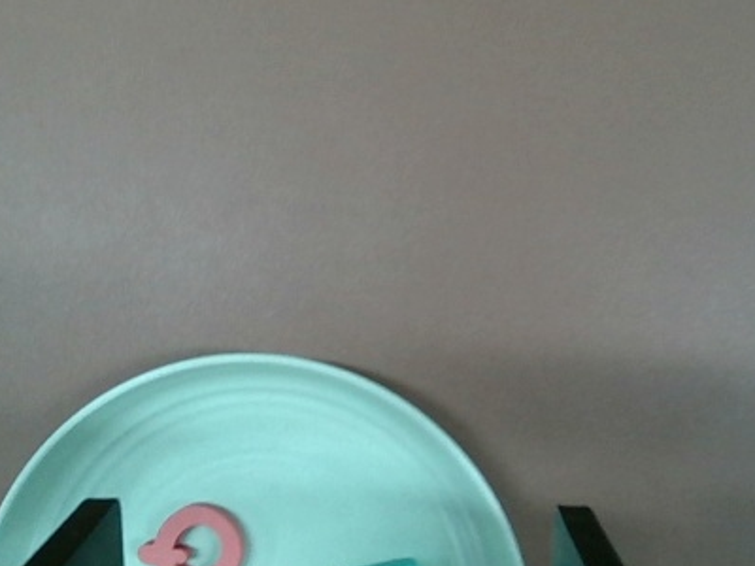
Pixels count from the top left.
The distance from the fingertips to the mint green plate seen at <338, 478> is 0.12 m.
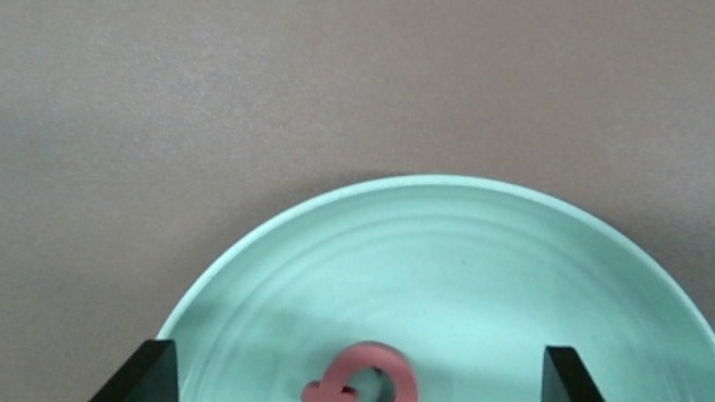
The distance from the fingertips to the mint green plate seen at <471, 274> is 0.06 m.
